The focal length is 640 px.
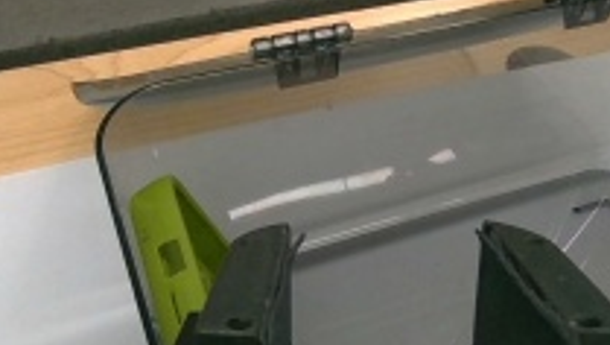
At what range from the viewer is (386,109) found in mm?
221

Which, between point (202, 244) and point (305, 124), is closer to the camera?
point (202, 244)

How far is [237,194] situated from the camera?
23.0 cm

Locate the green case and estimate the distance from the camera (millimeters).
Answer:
(179, 285), 153 millimeters

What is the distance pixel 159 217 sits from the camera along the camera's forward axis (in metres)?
0.168

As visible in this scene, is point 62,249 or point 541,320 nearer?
point 541,320

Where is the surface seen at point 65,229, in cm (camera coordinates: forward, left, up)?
(26.2, 9.8, -2.4)

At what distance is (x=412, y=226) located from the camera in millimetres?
269

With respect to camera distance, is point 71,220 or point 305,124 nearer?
point 305,124

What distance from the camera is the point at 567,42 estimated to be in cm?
23.0

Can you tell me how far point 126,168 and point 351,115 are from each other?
82 millimetres

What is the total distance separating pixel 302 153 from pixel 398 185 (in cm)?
5.9

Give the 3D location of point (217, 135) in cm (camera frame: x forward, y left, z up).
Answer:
(19.6, 2.6, 1.1)

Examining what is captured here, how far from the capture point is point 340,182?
251mm

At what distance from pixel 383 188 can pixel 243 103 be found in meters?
0.094

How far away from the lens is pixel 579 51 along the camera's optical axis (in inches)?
9.33

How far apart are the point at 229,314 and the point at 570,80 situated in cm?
21.3

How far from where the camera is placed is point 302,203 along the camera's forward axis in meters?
0.254
